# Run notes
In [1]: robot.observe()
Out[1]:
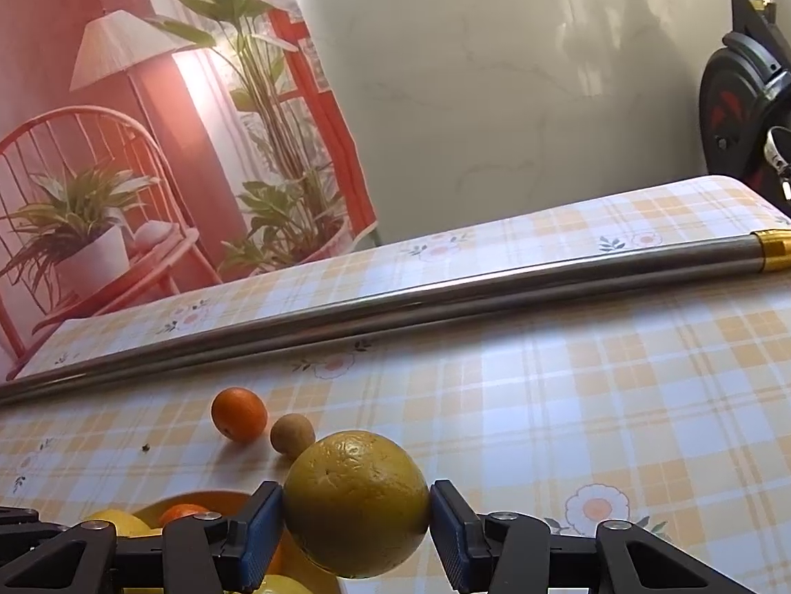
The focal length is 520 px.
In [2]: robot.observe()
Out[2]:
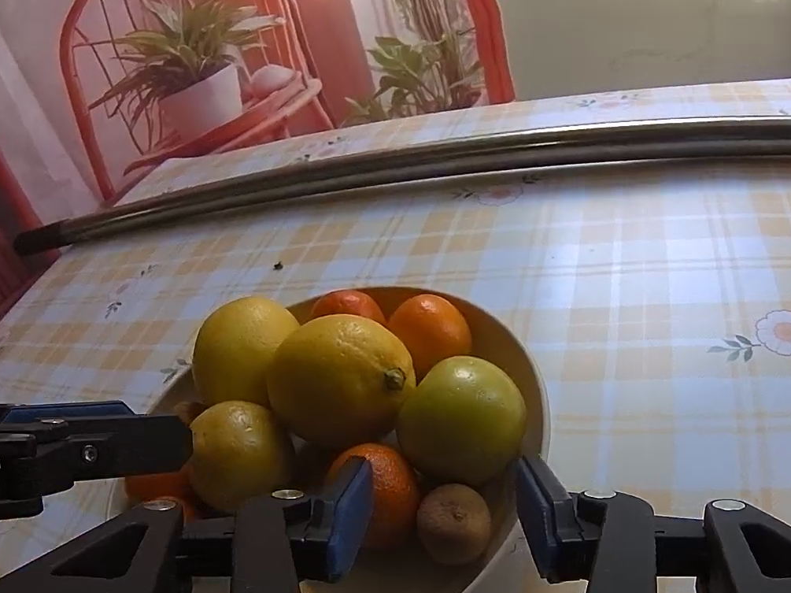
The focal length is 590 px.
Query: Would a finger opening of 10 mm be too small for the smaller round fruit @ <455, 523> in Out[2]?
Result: Yes.
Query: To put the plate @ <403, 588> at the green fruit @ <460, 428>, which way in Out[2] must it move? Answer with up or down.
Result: Up.
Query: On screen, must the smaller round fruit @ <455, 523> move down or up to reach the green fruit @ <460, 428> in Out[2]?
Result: Up.
